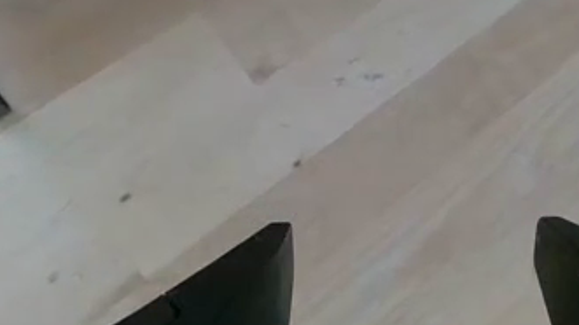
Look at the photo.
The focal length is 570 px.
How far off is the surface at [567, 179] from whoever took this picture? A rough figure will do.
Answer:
33 cm
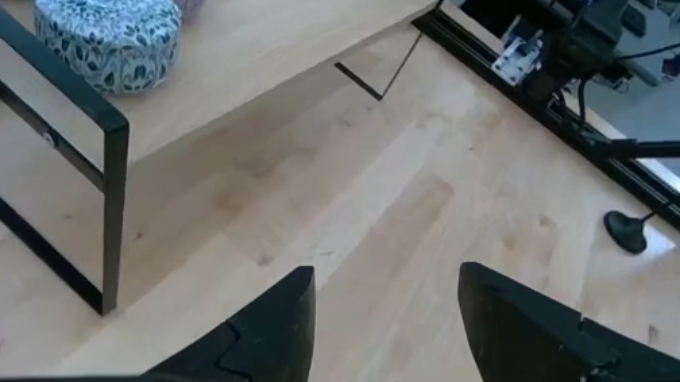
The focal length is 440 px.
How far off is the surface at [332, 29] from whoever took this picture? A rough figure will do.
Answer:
34 cm
